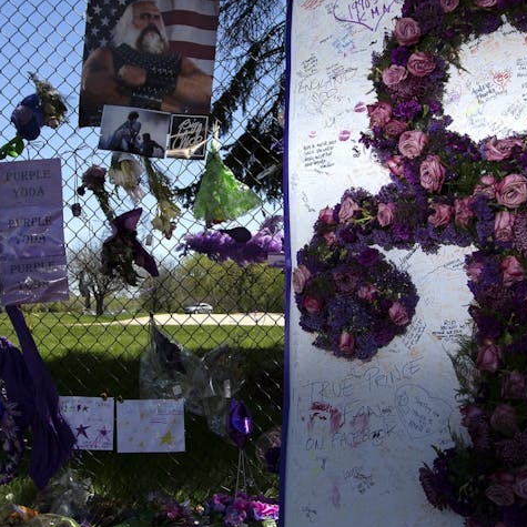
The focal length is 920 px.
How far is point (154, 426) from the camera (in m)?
4.45
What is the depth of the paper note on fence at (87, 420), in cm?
449.2
